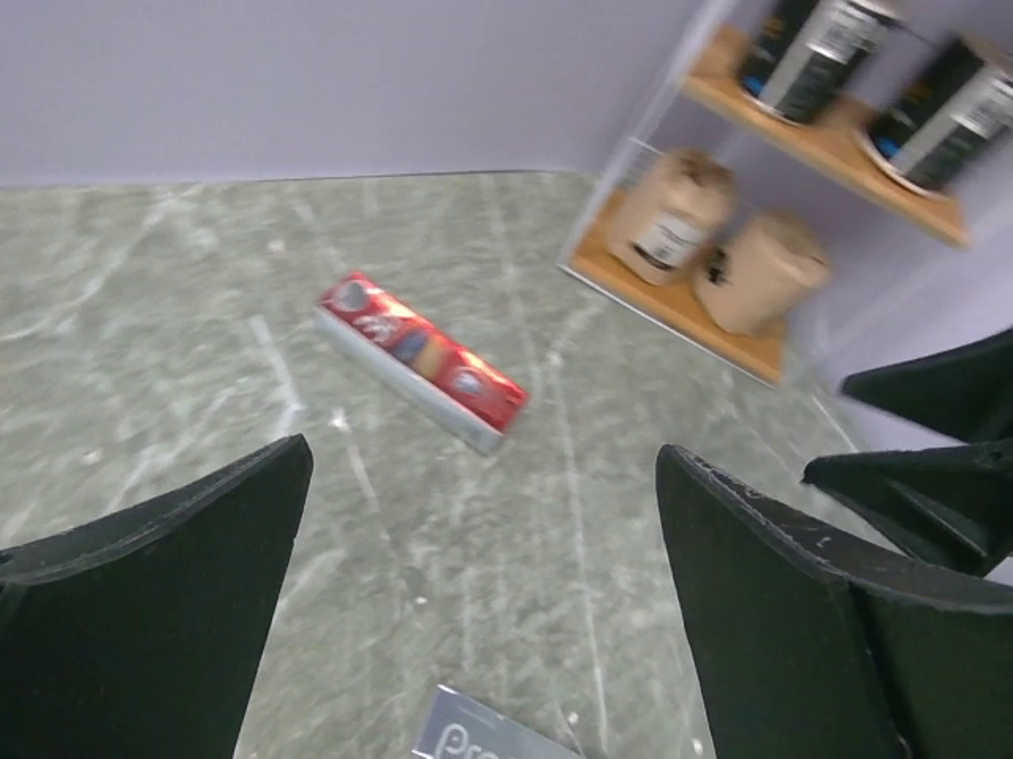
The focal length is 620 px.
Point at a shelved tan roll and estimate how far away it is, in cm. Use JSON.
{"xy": [684, 198], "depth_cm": 64.6}
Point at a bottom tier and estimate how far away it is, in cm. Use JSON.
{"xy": [673, 307], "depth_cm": 73.4}
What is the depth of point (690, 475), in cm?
12.3
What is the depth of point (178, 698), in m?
0.092
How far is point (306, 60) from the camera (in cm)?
55.9
